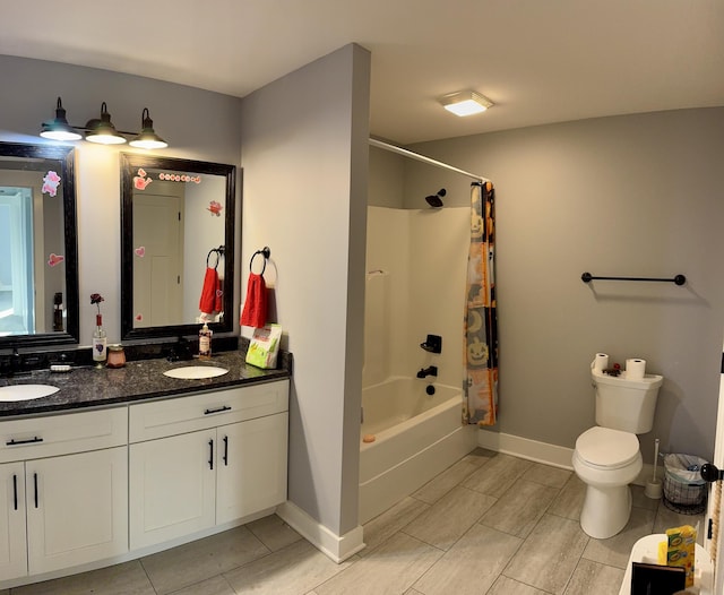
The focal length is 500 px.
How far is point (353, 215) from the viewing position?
2.32m

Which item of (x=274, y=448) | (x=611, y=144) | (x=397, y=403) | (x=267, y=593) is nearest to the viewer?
(x=267, y=593)

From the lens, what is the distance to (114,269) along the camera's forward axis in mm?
2740

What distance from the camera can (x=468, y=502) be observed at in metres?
3.01

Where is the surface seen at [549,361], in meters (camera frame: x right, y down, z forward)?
(1.33, 0.46, 3.58)

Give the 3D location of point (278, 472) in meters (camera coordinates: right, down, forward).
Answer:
(-0.45, 0.94, 2.69)

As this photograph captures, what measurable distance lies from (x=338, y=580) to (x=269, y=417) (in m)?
0.84

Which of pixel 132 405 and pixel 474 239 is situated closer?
pixel 132 405

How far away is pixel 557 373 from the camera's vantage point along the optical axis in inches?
140

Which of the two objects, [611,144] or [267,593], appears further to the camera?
[611,144]

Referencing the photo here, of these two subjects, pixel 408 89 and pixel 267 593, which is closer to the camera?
pixel 267 593

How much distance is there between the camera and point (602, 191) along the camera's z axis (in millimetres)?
3311

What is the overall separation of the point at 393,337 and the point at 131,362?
2.01m

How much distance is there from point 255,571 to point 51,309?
165cm

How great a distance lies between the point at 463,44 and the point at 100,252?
2103 mm

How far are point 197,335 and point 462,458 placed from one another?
207 centimetres

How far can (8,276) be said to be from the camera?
2447mm

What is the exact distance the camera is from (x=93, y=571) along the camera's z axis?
2.26 metres

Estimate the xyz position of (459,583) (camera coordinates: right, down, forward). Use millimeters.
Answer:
(441, 1288, 2264)

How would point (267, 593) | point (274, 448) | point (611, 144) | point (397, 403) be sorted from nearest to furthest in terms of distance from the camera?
point (267, 593) < point (274, 448) < point (611, 144) < point (397, 403)

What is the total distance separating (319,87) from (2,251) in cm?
172

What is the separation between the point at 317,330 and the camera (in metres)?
2.52

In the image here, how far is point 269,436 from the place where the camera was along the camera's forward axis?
264cm
